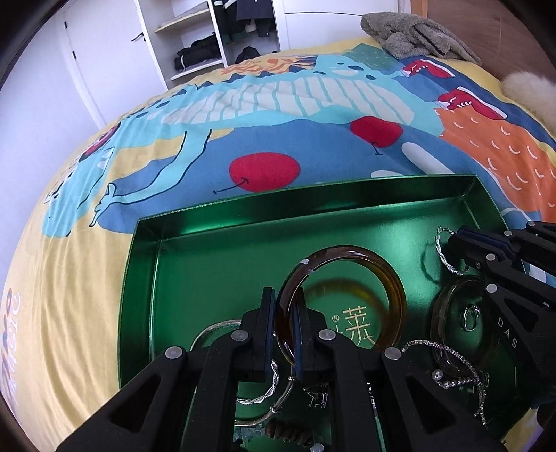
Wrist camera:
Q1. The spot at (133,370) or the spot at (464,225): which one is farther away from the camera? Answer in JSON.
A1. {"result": "spot at (464,225)"}

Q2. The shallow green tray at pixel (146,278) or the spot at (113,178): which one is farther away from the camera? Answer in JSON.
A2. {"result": "spot at (113,178)"}

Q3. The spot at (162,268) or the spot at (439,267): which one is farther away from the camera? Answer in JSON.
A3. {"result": "spot at (162,268)"}

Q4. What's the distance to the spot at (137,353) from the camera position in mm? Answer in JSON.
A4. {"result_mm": 106}

